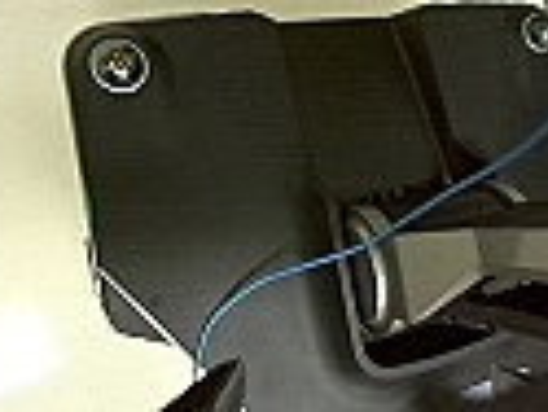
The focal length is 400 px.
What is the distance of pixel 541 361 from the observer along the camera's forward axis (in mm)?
448

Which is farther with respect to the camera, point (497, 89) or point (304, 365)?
point (497, 89)

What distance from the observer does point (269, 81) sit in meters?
0.432

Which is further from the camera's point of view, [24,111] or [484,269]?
[24,111]

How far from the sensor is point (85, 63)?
0.401 m

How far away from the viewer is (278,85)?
433 millimetres

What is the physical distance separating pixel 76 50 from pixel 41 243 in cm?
36.1

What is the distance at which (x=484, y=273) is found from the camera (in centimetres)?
26.5

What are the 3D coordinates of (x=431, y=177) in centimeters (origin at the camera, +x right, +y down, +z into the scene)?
(19.4, -3.5, 47.5)

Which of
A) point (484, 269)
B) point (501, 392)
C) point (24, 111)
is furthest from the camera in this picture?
point (24, 111)

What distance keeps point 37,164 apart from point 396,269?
58.4 cm

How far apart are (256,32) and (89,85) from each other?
180 mm

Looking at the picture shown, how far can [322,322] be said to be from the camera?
0.388 m

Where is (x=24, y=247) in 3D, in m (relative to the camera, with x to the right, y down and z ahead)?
(-0.381, 0.064, 0.639)

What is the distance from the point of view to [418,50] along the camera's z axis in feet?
1.627

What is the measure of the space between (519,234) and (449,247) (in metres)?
0.054

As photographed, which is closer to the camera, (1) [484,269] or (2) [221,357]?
(1) [484,269]

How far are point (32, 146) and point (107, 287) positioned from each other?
381 millimetres

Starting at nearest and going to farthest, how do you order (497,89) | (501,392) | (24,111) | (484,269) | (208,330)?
(501,392), (484,269), (208,330), (497,89), (24,111)

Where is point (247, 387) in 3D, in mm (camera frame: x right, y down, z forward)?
(-24, 172, 379)

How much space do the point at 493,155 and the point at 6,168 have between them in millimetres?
700

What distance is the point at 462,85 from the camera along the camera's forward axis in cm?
48.3

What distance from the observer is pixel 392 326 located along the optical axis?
0.351 metres
